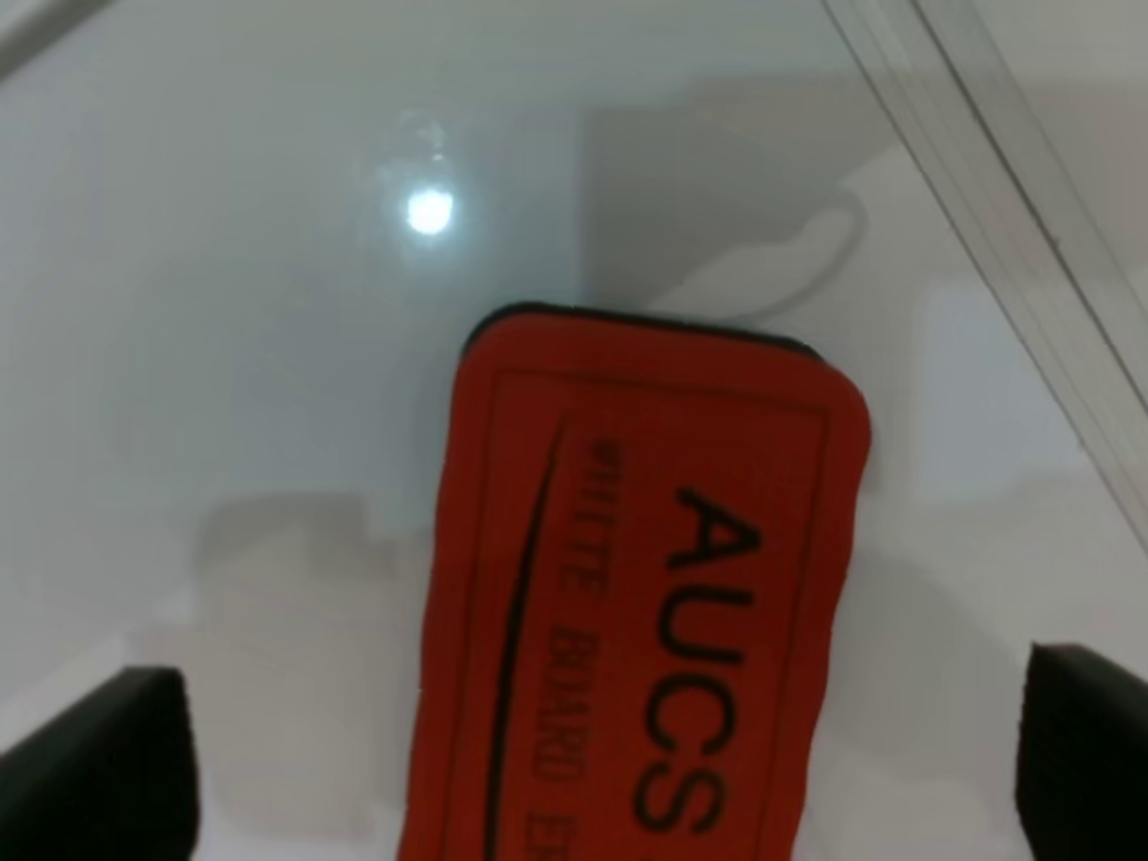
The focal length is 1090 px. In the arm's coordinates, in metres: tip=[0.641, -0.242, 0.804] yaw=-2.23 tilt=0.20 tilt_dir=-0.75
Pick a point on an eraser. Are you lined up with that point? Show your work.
Eraser: pixel (628, 610)
Where the gripper would land: (582, 587)
Error right in the image: about 0.007 m
Error up in the image: about -0.003 m
Image right, in the arm's axes = (cos(yaw), sin(yaw)) = (cos(-2.23), sin(-2.23)) = (-0.612, -0.790)
Image up, in the arm's axes = (-sin(yaw), cos(yaw)) = (0.790, -0.612)
Move = error right * image right + error up * image up = 0.007 * (-0.612, -0.790) + (-0.003) * (0.790, -0.612) = (-0.007, -0.004) m
Goal = tip + move = (0.641, -0.242) + (-0.007, -0.004) = (0.634, -0.246) m
Distance to move = sqrt((-0.007)^2 + (-0.004)^2) = 0.008 m
Lined up (within 0.02 m)? 0.008 < 0.02, so yes
